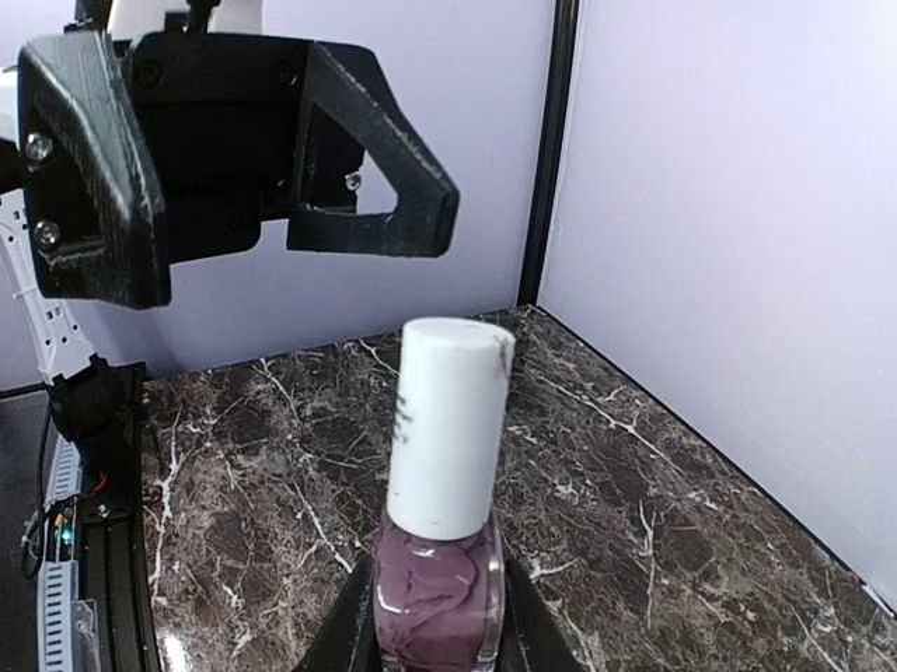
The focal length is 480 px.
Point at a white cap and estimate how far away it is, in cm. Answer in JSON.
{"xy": [456, 360], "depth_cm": 6.0}
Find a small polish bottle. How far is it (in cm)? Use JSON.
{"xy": [437, 546], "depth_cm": 6.8}
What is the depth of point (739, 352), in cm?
56.5
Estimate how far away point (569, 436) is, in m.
0.61
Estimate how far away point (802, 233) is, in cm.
45.4
